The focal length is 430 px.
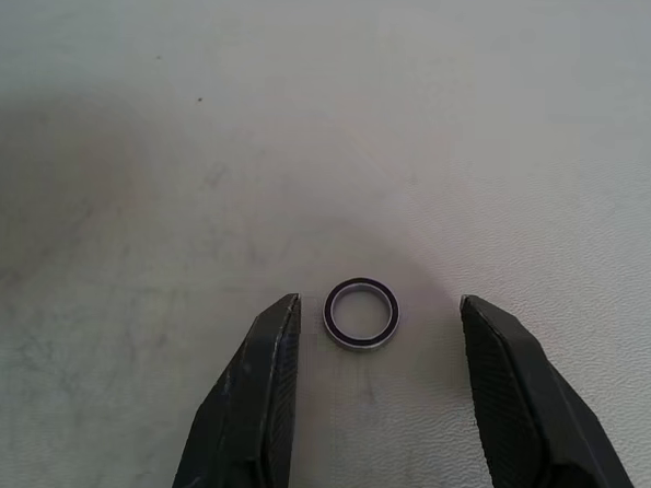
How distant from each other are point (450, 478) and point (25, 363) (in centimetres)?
9.8

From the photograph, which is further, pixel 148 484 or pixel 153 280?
pixel 153 280

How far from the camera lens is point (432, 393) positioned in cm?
9.6

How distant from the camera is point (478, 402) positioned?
8.1cm

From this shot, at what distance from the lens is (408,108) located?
141 mm

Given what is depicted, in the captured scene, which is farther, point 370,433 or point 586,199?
point 586,199

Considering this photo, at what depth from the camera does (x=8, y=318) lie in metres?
0.107

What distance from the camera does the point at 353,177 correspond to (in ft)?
0.416

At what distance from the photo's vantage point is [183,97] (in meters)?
0.148

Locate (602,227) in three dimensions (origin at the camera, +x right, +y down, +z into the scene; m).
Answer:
(0.075, -0.005, 0.116)

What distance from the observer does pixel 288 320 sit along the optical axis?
8.3 centimetres

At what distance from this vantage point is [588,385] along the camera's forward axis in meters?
0.094

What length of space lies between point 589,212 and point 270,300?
3.55 inches

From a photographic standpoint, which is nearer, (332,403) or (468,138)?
(332,403)

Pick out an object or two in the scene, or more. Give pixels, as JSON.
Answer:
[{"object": "small dark ring", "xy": [361, 313]}]

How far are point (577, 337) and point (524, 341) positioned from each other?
0.033 metres

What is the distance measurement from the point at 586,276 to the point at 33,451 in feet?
0.439

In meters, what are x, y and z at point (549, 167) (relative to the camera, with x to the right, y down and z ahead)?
(0.066, -0.023, 0.127)
